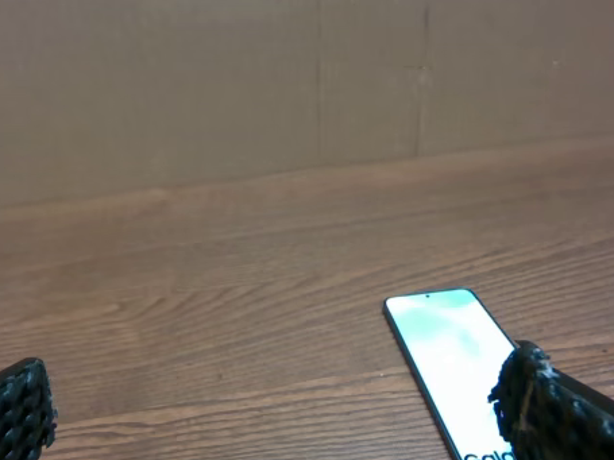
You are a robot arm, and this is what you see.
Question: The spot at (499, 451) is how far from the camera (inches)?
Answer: Roughly 10.0 in from the viewpoint.

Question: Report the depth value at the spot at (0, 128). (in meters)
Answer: It's 0.510 m away.

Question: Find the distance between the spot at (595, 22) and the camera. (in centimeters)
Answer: Close to 62.4 cm.

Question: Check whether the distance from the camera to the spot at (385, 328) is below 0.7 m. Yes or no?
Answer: yes

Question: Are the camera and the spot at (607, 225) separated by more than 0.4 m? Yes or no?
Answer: yes

